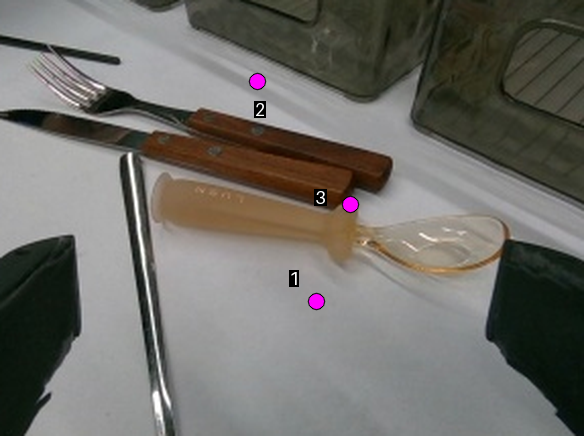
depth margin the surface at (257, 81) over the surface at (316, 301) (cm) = 9.0
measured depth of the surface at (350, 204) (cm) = 17.4
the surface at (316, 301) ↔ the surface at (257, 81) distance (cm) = 14.1
